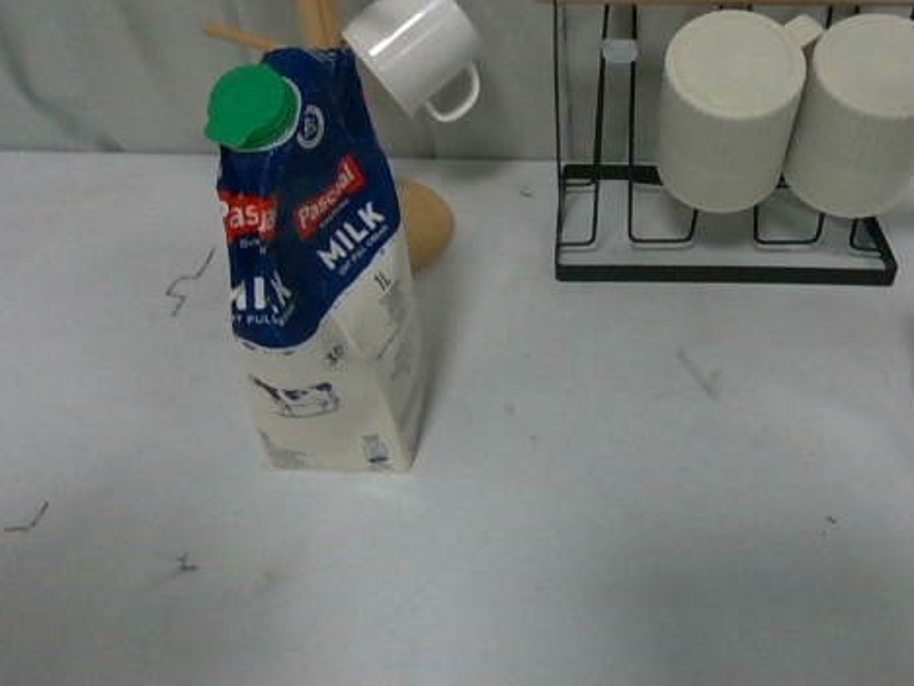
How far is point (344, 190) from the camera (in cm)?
35.0
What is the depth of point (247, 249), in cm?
29.7
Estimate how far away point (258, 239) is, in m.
0.294
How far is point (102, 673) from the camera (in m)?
0.317
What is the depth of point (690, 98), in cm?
40.8
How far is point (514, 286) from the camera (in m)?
0.517
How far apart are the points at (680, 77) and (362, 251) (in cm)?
19.2
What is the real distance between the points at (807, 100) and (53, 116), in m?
0.581
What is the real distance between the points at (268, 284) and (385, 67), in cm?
21.1
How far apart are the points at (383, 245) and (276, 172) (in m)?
0.081
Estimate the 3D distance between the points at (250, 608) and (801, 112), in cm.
37.3
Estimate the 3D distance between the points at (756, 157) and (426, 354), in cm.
21.5
